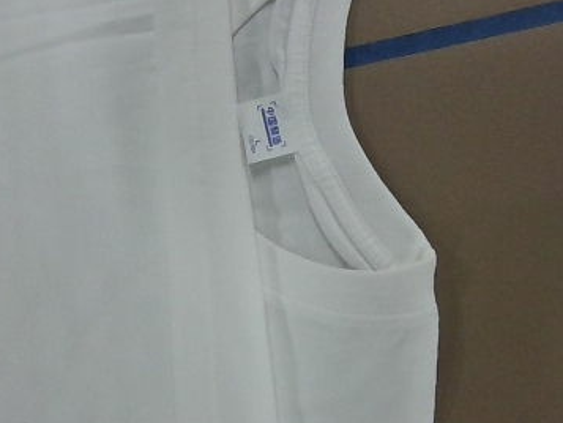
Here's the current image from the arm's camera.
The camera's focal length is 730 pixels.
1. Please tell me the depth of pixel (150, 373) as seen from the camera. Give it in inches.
Approximately 14 in.
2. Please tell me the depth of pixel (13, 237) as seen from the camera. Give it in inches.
Approximately 15 in.
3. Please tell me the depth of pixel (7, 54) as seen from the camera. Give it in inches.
Approximately 16 in.
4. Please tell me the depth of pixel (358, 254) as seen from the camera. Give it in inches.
Approximately 13 in.
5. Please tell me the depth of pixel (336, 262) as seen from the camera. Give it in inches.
Approximately 13 in.
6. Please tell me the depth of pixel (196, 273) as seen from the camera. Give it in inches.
Approximately 14 in.
